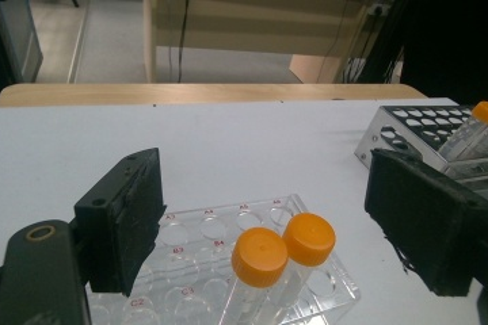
In reality, the orange cap near column 309, row 237 is 1.9 centimetres wide.
